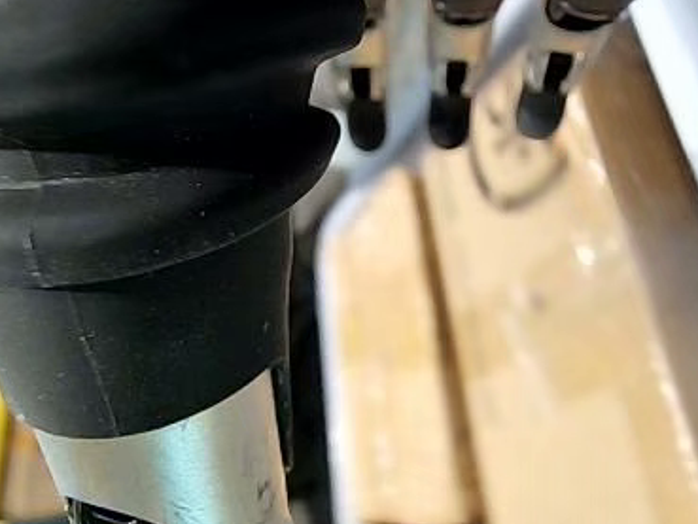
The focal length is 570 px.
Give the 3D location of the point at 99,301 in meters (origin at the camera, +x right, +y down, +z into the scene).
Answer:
(-0.027, 0.004, 0.063)

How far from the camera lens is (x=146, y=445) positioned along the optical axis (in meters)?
0.077

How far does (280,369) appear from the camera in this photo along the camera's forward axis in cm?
8.6

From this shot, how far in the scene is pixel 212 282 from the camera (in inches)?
2.69

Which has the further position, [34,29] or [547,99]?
[547,99]

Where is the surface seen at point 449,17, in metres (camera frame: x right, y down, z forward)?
(0.025, -0.060, 0.136)

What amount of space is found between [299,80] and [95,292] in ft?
0.104

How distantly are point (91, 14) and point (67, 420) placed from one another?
4.9cm

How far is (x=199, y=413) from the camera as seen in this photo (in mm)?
77

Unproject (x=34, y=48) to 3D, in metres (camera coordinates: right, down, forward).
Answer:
(-0.025, -0.017, 0.045)

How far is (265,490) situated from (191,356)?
0.031 metres

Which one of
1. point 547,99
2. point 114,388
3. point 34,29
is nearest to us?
point 34,29

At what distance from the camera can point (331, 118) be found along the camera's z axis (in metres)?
0.073

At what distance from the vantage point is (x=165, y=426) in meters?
0.076

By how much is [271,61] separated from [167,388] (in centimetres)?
4.2

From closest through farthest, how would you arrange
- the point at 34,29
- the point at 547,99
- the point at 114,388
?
the point at 34,29
the point at 114,388
the point at 547,99

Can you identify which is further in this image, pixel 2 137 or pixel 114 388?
pixel 114 388

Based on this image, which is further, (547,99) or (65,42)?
(547,99)

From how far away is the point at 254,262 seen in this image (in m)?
0.071

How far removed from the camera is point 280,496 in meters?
0.097

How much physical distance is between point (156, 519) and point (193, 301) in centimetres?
3.5

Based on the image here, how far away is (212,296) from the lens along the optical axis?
0.069m
